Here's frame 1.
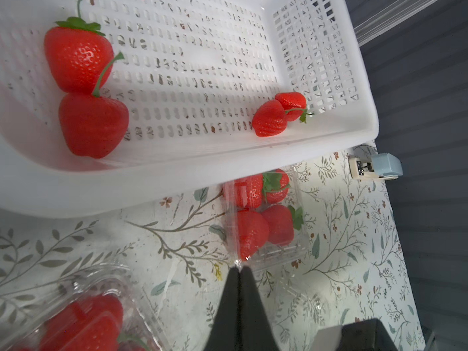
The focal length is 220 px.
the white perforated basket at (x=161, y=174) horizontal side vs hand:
left
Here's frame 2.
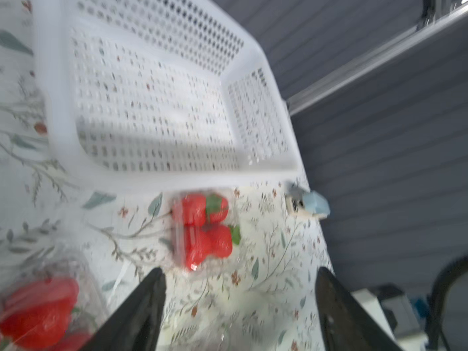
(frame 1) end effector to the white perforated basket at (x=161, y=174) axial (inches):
0.7
